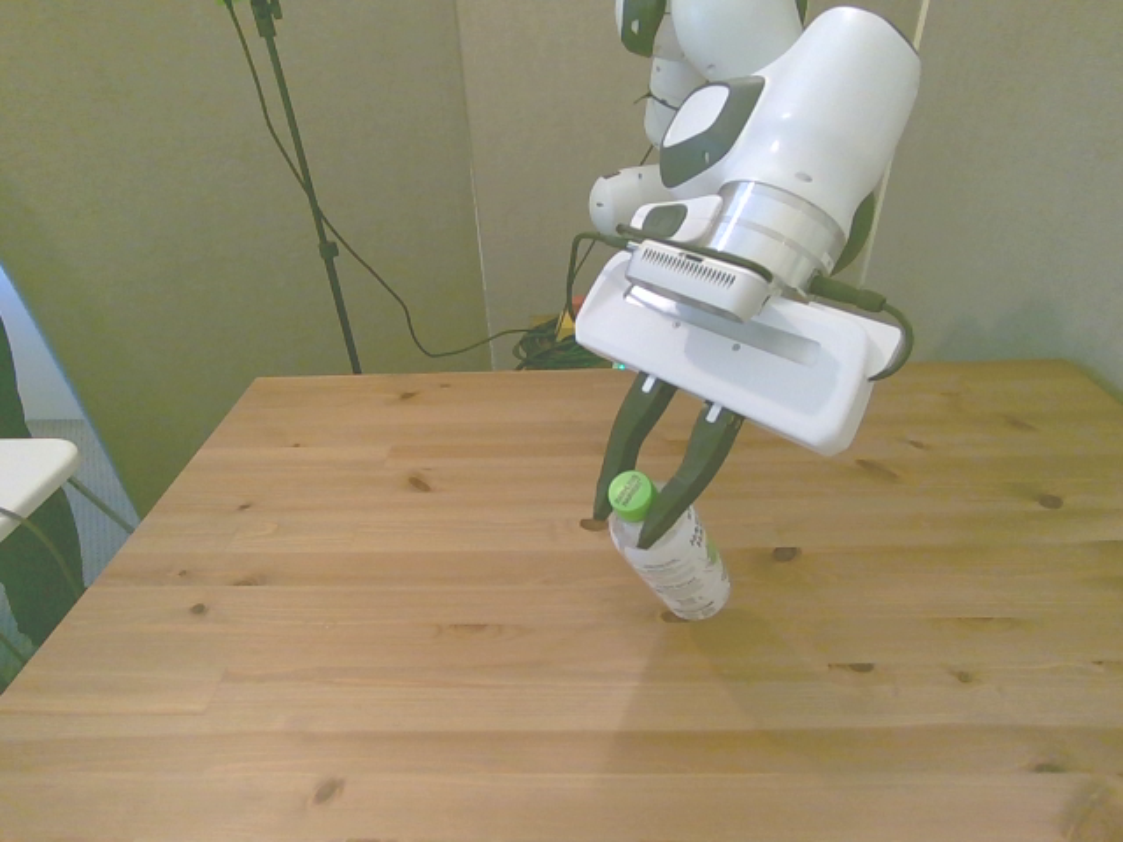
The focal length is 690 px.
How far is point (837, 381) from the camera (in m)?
0.373
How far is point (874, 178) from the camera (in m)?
0.411
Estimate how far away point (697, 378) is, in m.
0.421
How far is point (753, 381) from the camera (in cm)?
40.0
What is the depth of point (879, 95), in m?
0.391
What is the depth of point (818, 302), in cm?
40.5
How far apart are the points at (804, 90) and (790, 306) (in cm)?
12.6
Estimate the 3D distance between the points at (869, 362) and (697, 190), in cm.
18.5
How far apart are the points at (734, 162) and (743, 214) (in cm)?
5.5
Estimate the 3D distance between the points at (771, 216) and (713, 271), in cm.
4.5
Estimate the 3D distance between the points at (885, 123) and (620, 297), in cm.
18.6
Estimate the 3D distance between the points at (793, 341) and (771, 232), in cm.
6.4
